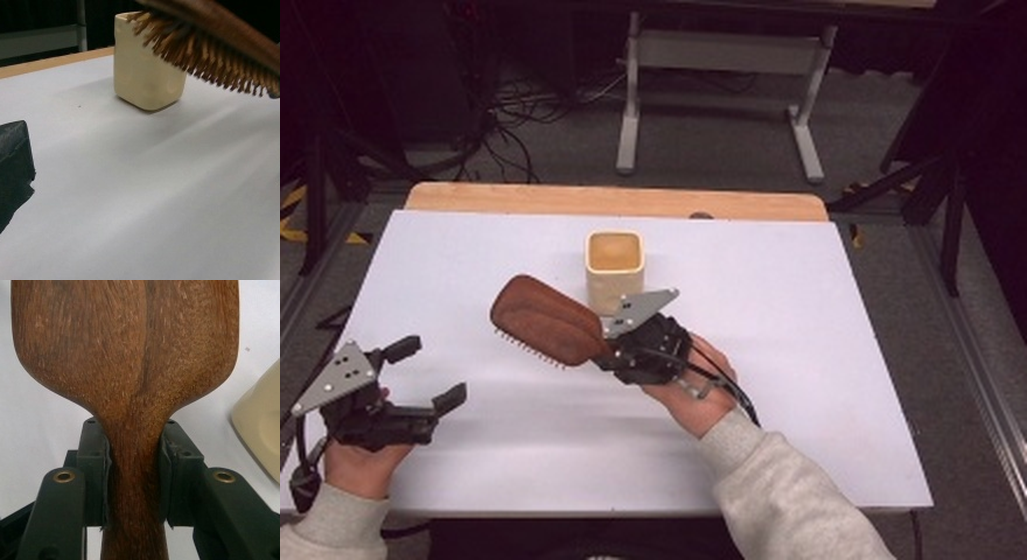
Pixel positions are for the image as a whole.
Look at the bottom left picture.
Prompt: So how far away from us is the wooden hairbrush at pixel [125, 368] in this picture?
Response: 0.071 m

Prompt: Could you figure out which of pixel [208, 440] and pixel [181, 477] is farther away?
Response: pixel [208, 440]

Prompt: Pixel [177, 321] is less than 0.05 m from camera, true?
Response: no

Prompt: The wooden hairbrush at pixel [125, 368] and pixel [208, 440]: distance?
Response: 0.158 m

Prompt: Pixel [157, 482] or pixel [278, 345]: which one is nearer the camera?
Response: pixel [157, 482]

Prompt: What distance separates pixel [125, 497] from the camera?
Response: 0.075 m

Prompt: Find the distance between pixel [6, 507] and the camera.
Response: 0.158 m

